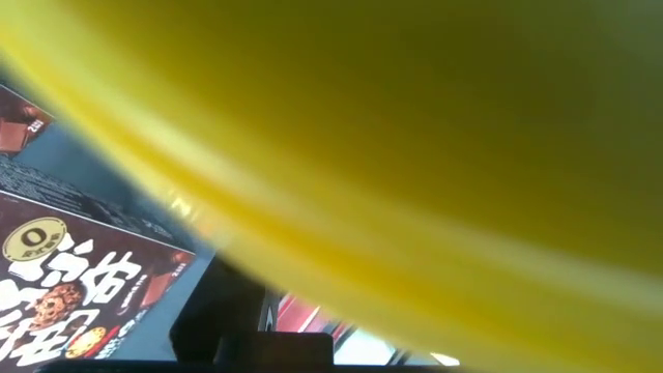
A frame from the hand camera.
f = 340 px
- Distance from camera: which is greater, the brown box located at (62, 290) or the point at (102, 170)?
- the point at (102, 170)
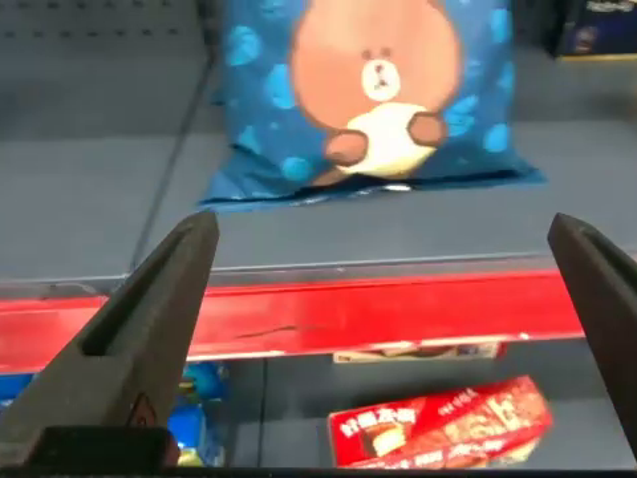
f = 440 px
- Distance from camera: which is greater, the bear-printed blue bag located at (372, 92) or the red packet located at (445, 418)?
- the red packet
